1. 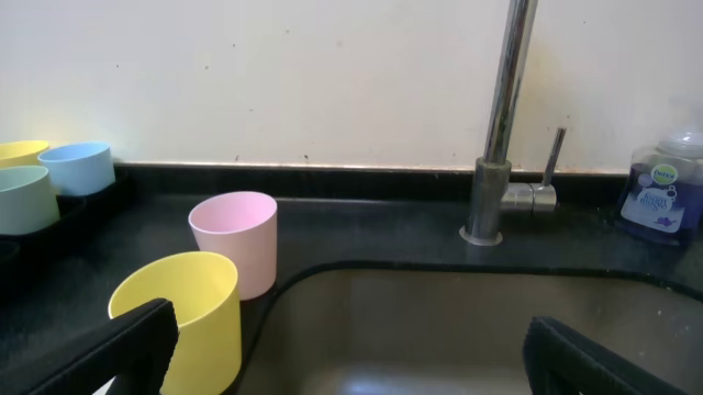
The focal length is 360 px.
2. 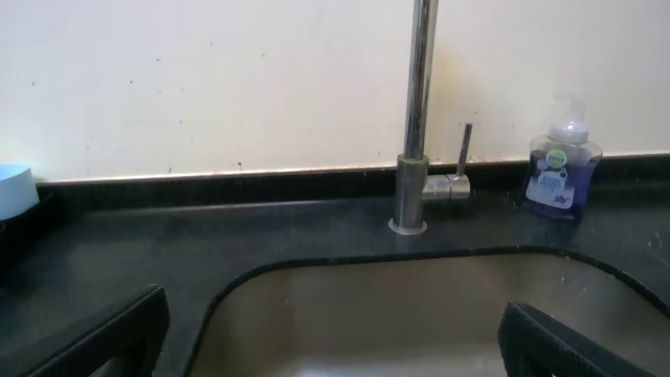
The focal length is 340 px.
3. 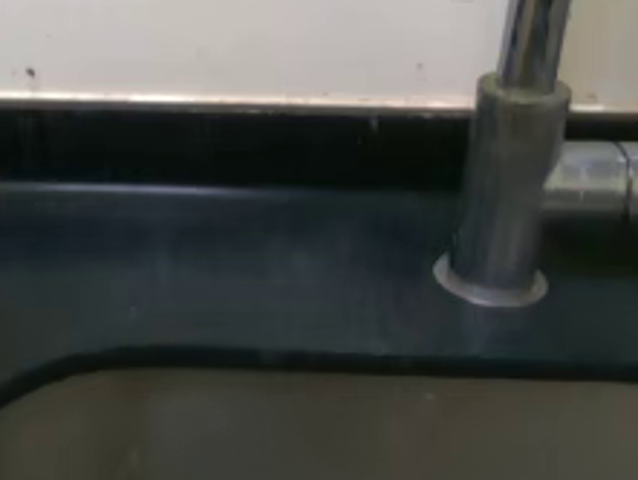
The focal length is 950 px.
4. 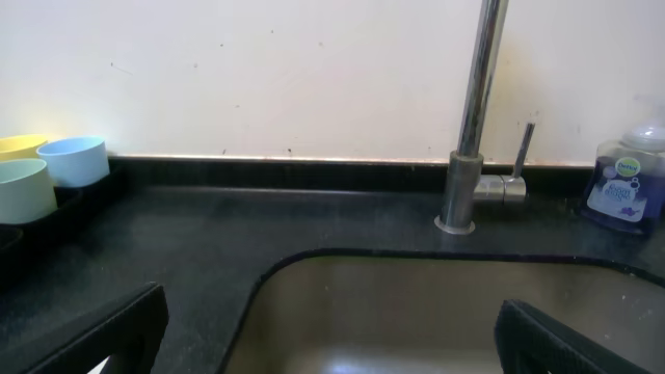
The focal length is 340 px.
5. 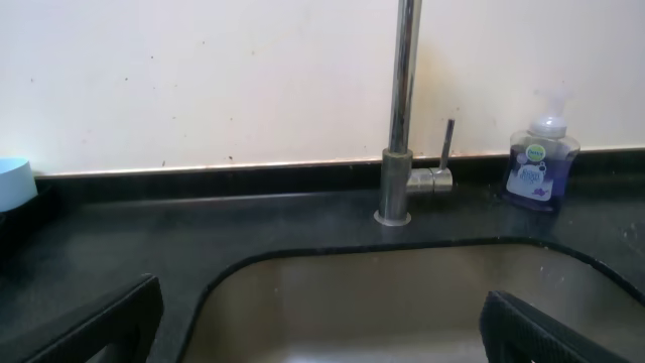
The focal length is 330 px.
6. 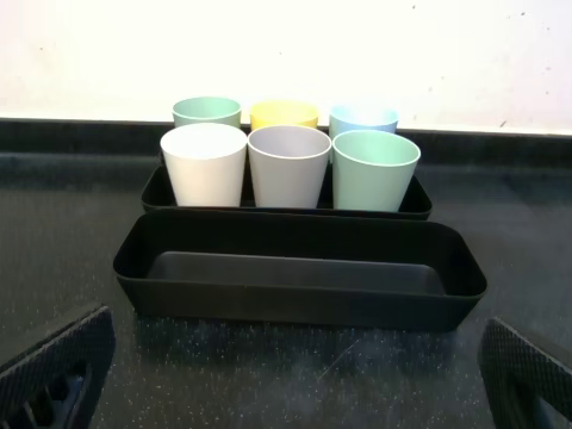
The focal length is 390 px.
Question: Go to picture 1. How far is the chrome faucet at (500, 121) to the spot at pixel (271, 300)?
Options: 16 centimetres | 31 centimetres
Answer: 31 centimetres

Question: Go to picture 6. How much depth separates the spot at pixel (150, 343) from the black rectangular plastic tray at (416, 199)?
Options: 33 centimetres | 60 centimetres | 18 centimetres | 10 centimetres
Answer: 10 centimetres

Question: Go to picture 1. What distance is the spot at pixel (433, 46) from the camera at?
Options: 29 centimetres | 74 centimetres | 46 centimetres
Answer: 46 centimetres

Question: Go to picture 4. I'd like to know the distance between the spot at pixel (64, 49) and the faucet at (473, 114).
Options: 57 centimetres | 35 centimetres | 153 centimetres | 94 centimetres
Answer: 57 centimetres

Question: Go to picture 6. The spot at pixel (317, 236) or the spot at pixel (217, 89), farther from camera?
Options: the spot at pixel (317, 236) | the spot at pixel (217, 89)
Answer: the spot at pixel (217, 89)

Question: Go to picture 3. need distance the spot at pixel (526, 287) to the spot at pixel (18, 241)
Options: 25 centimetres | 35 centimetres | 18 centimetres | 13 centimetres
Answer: 25 centimetres

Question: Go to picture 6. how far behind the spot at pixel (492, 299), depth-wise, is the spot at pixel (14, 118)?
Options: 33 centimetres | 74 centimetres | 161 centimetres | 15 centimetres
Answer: 15 centimetres

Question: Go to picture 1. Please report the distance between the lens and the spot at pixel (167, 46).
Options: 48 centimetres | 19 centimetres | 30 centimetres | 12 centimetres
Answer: 48 centimetres

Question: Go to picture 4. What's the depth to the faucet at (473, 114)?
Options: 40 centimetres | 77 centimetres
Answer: 40 centimetres

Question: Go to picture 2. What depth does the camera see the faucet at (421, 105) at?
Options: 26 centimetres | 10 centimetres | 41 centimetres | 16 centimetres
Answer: 41 centimetres

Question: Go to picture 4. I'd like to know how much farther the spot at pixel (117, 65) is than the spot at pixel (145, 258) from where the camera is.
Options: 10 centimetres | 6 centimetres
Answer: 10 centimetres

